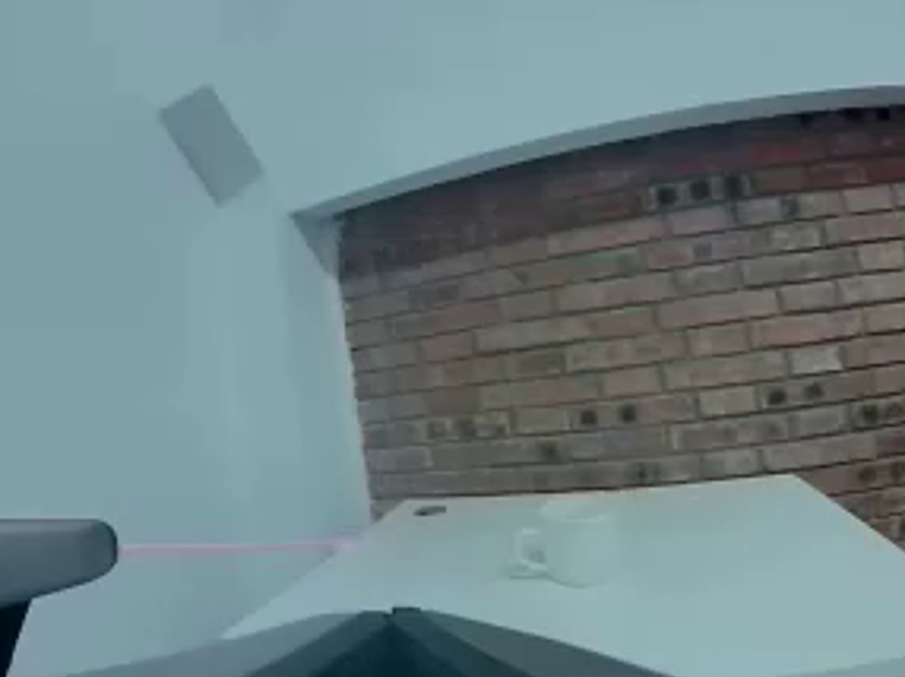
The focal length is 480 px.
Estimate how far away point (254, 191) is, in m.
0.962
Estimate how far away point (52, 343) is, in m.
0.647
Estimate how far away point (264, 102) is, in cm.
97.7
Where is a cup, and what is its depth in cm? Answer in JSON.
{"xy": [574, 542], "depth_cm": 53.9}
